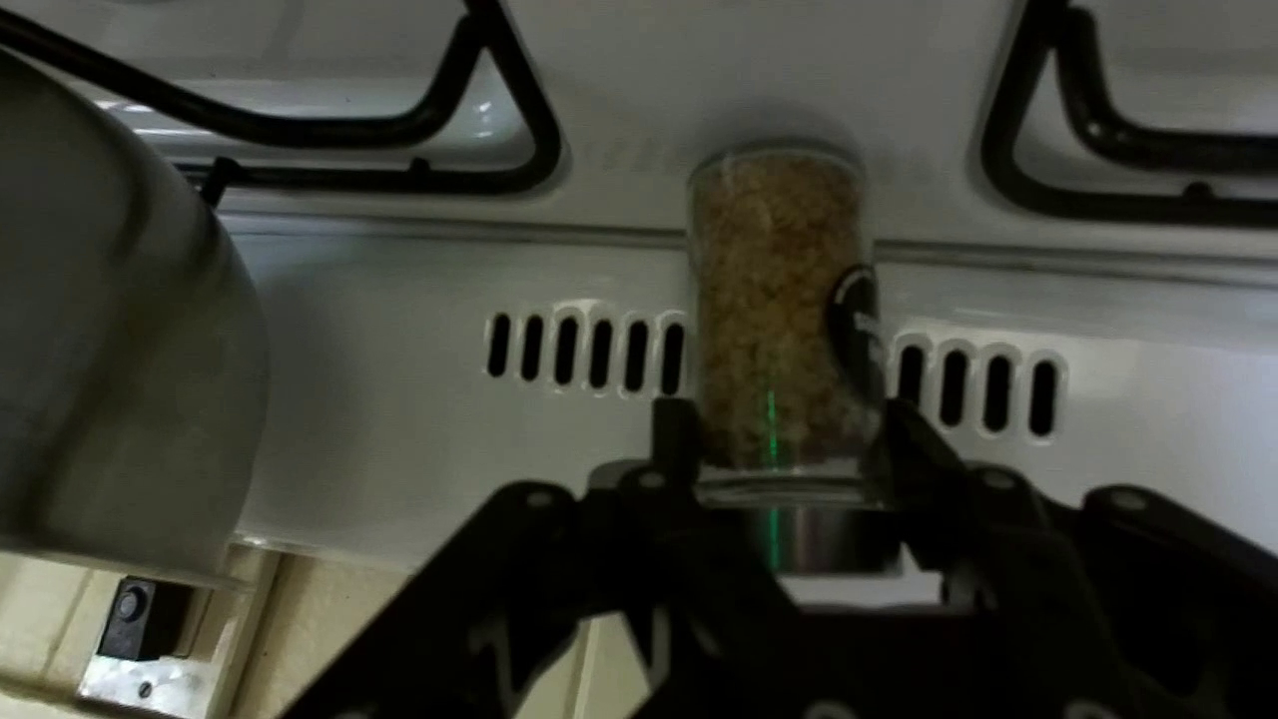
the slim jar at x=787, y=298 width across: 3.9 cm.
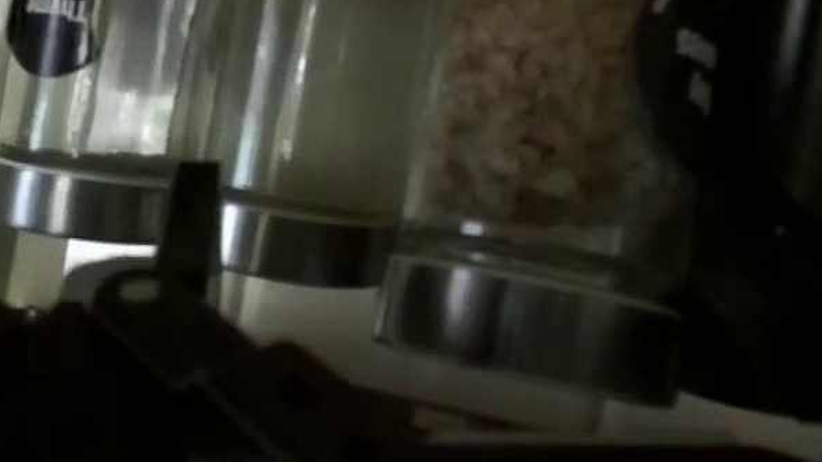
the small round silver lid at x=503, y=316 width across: 1.5 cm.
